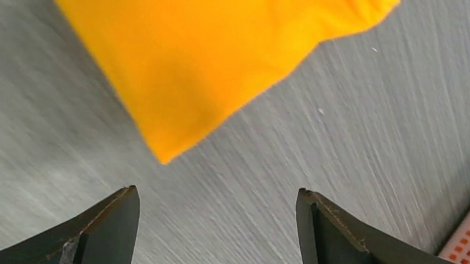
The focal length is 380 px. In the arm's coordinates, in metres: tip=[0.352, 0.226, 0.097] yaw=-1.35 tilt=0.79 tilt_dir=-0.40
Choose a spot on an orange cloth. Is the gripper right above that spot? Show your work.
Orange cloth: pixel (195, 13)
Going straight down, the gripper lands at: (162, 162)
Gap right in the image ≈ 0.020 m
Gap up in the image ≈ 0.074 m
Image right, in the arm's axes = (cos(yaw), sin(yaw)) = (cos(-1.35), sin(-1.35)) = (0.219, -0.976)
Image up, in the arm's axes = (-sin(yaw), cos(yaw)) = (0.976, 0.219)
Move = gap right × image right + gap up × image up = 0.020 × (0.219, -0.976) + 0.074 × (0.976, 0.219) = (0.077, -0.003) m
Goal = tip + move = (0.352, 0.226) + (0.077, -0.003) = (0.429, 0.223) m
Length of the move = √(0.077² + (-0.003)²) = 0.077 m
Lined up (within 0.02 m)? 0.077 ≥ 0.02, so no
